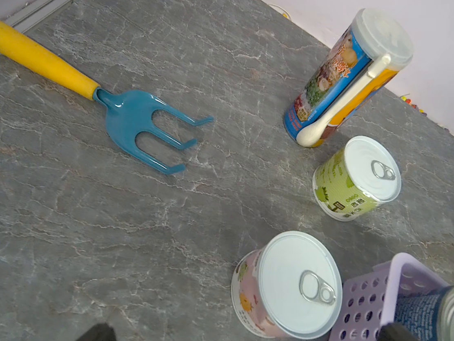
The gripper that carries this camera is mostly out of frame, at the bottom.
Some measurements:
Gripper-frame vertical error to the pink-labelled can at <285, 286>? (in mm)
Down: 75 mm
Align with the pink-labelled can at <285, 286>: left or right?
Right
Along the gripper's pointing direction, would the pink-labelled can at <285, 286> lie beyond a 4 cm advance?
Yes
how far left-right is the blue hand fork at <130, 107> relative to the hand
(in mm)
Left: 114 mm
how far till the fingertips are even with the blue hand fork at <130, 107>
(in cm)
Approx. 22.4 cm
